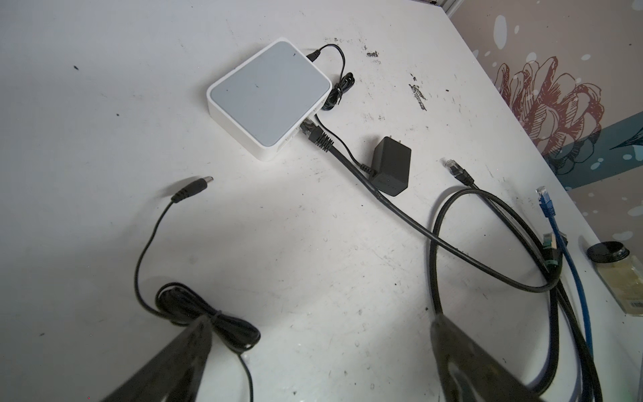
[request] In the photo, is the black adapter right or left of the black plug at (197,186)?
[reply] Right
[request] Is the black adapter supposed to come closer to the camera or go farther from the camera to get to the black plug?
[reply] Closer
